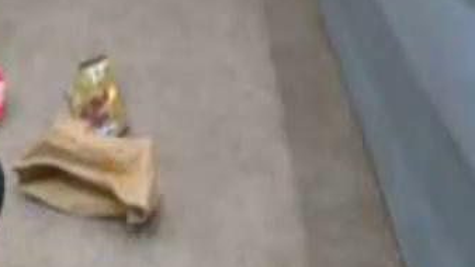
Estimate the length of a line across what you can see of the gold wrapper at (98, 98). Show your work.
True size: about 8.0 cm
Endpoints: (69, 107), (120, 93)
Size in the image = sqrt((120 - 69)^2 + (107 - 93)^2) = 53 px
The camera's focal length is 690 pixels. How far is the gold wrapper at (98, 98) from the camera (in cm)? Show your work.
Depth = focal length * true size / size in the image = 690 * 8.0 / 53 = 104.2 cm
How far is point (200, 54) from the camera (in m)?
1.26
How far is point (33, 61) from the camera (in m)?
1.17
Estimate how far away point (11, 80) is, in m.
1.11
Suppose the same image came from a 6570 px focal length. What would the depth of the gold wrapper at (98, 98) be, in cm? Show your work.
Depth = focal length * true size / size in the image = 6570 * 8.0 / 53 = 991.7 cm
